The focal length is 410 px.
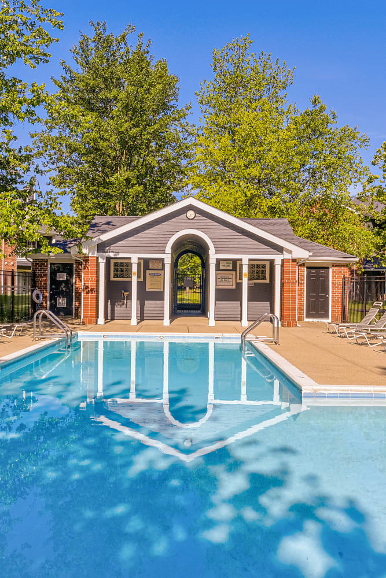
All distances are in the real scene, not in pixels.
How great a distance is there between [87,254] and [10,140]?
5375 millimetres

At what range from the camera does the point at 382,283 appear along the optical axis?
33719 mm

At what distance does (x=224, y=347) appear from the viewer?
13.6m

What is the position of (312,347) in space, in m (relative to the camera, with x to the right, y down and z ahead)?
(3.56, 1.73, 12.27)

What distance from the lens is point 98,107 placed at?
34938 mm

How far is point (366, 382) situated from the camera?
301 inches

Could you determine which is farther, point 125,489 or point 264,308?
point 264,308

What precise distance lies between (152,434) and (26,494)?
78.6 inches

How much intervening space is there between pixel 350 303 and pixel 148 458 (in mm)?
31513

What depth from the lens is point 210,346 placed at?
1370 cm

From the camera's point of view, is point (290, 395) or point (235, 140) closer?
point (290, 395)

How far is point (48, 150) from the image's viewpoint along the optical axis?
33312 millimetres

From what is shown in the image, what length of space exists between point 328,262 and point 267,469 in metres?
16.9

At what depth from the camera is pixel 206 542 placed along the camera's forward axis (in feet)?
11.8

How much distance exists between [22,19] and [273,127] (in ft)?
70.0

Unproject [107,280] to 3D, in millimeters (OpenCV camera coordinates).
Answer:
(-4118, -403, 19844)

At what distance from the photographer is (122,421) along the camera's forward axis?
6.48 m

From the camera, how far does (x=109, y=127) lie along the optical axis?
102 ft

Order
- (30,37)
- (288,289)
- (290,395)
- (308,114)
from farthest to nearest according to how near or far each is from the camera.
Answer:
1. (308,114)
2. (288,289)
3. (30,37)
4. (290,395)

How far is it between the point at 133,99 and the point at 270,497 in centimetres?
3314

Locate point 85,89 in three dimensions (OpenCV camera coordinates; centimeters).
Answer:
(-896, -1664, 3434)

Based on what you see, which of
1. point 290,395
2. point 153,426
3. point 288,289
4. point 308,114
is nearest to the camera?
point 153,426

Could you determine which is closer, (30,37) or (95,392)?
(95,392)
